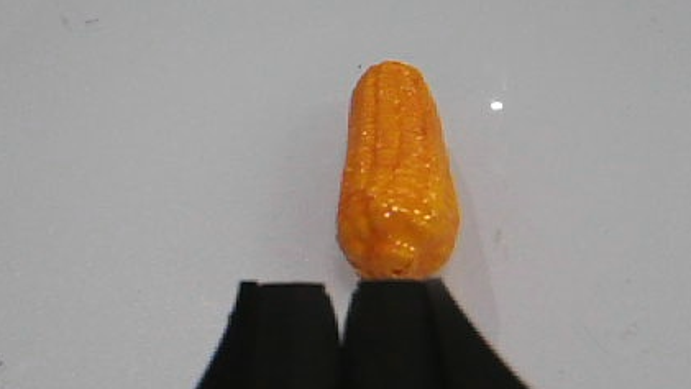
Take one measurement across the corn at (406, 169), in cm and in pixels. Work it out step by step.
Real span ≈ 4.2 cm
Opposite edges: (343, 168), (452, 171)
Span in pixels = √((452 − 343)² + (171 − 168)²) = 109 px
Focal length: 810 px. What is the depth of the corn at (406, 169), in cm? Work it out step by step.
Distance = focal length × real span ÷ span in pixels = 810 × 4.2 ÷ 109 = 31.2 cm
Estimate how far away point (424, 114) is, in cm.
34.2
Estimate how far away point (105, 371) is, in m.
0.301
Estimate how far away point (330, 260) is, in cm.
33.1
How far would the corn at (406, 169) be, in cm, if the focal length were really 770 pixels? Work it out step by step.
Distance = focal length × real span ÷ span in pixels = 770 × 4.2 ÷ 109 = 29.7 cm
